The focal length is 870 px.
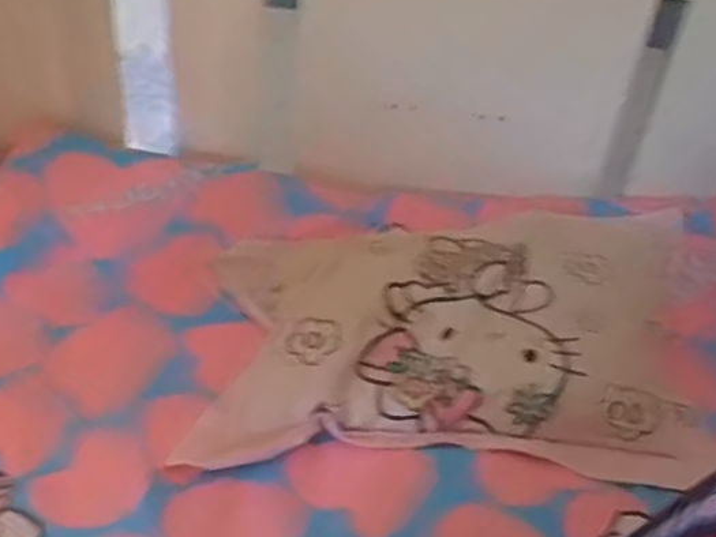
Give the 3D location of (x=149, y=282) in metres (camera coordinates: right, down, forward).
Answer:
(-0.205, 0.014, 0.860)

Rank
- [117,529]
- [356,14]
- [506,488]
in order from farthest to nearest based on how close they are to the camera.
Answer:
[356,14] > [506,488] > [117,529]

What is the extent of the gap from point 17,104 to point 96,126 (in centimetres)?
8.4

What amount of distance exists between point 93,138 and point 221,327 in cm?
31.2

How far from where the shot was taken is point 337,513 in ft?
2.28

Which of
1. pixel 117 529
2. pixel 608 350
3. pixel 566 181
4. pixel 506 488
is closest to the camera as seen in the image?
pixel 117 529

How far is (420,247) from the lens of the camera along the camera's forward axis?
856mm

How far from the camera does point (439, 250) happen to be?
861 mm

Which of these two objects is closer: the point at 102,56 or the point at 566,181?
the point at 102,56

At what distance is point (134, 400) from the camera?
0.75 m

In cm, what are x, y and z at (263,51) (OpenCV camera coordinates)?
(-10.3, -23.9, 96.2)

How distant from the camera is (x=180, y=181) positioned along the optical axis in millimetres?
914

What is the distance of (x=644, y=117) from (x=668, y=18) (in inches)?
6.21

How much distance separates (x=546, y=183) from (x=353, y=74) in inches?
10.96

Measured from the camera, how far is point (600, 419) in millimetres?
753

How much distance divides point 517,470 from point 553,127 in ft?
1.49

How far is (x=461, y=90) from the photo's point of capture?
3.198ft

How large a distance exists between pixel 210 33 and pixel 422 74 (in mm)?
233

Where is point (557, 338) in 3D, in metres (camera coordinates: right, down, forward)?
(0.182, 0.064, 0.792)

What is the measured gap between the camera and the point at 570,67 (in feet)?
3.07

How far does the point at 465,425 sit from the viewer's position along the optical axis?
75.1cm

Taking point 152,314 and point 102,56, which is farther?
point 102,56

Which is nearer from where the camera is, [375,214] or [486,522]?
[486,522]
